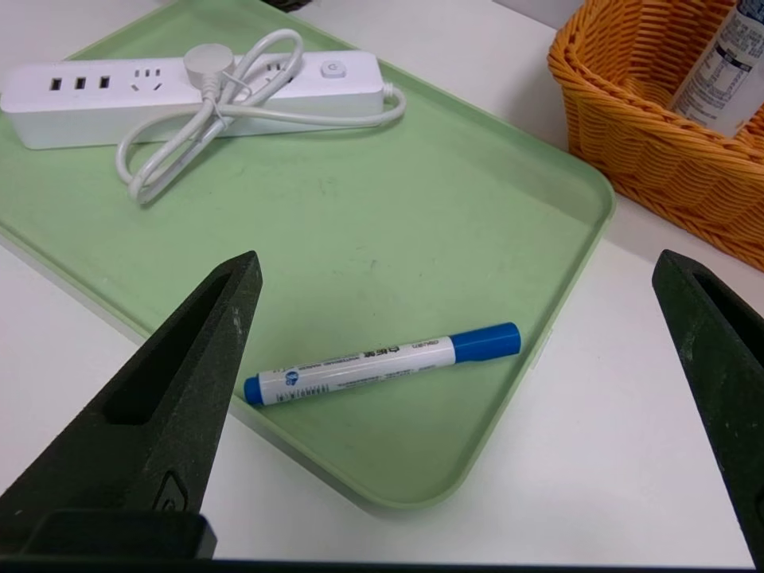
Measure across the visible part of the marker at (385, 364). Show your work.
True span ≈ 14.4 cm
Opposite edges: (244, 393), (520, 337)
Apparent span = √((520 - 244)² + (393 - 337)²) = 282 px
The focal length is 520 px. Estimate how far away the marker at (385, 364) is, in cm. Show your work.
Depth = focal length × true span / apparent span = 520 × 14.4 / 282 = 26.6 cm
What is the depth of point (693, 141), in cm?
27.6
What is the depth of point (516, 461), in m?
0.261
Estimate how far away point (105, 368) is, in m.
0.265
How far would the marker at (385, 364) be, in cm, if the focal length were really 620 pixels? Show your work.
Depth = focal length × true span / apparent span = 620 × 14.4 / 282 = 31.7 cm
